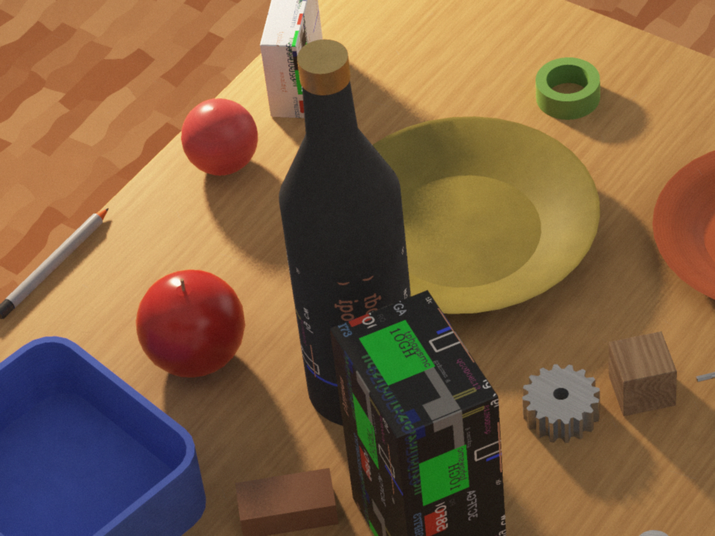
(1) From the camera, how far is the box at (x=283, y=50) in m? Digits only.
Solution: 1.71
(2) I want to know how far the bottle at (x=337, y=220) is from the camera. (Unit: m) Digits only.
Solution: 1.41
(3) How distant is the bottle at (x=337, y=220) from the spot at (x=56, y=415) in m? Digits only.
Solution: 0.29
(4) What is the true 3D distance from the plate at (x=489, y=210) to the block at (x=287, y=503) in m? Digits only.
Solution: 0.30
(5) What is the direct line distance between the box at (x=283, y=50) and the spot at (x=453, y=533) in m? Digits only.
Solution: 0.45
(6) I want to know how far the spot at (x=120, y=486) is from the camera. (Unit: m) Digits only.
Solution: 1.53
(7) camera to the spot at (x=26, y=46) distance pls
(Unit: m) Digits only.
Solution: 3.03
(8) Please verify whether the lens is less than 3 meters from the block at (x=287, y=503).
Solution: Yes
